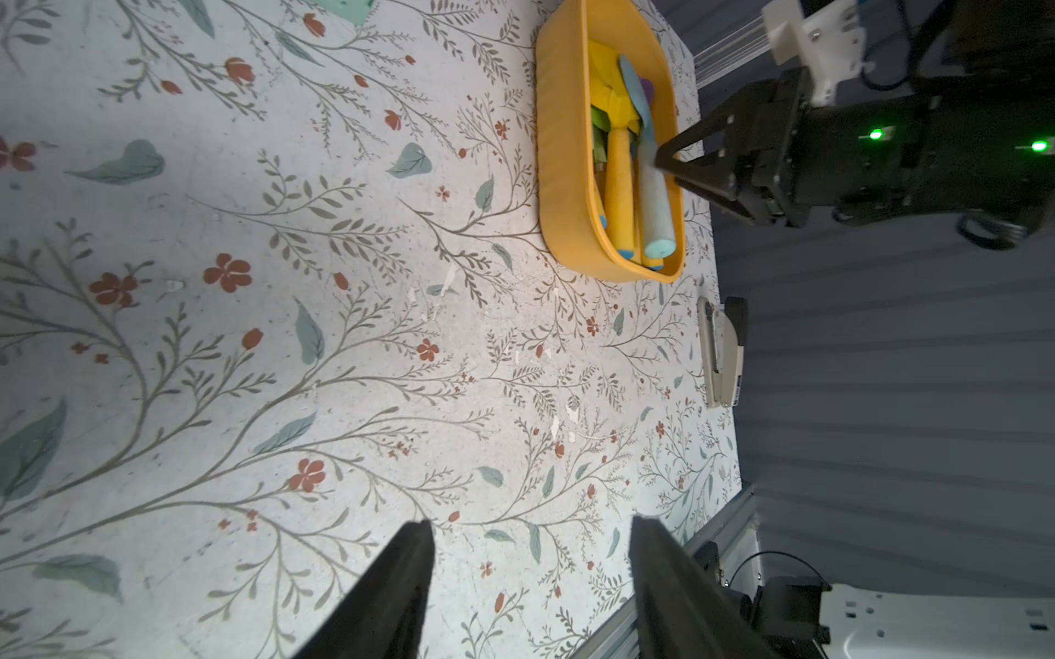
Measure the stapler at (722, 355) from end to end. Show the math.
Real span ≈ 13.4 cm
Edge pixels: (722, 305), (722, 406)
Span in pixels = 406 − 305 = 101 px
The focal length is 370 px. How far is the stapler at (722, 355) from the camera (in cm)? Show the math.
Distance = focal length × real span / span in pixels = 370 × 13.4 / 101 = 49.1 cm
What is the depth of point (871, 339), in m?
0.528
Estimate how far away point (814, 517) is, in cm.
57.4
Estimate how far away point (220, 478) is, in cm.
15.5
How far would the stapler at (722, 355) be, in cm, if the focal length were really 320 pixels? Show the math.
Distance = focal length × real span / span in pixels = 320 × 13.4 / 101 = 42.5 cm
